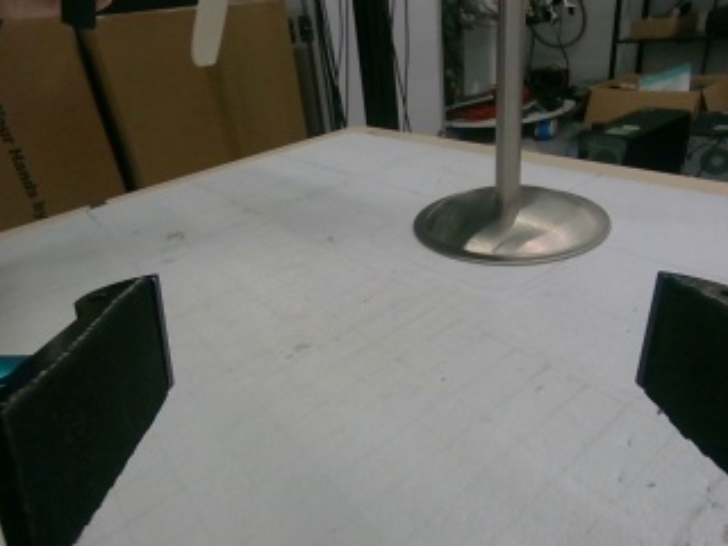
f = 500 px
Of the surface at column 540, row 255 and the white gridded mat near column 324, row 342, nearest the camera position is the white gridded mat near column 324, row 342.
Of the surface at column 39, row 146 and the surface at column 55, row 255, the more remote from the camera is the surface at column 39, row 146.
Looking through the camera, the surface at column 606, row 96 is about two hundred nineteen centimetres away.
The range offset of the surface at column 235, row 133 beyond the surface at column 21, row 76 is thirty-four centimetres.
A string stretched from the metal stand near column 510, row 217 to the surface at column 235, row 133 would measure one hundred twenty-eight centimetres.
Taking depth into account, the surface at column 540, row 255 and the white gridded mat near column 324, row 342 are sixteen centimetres apart.
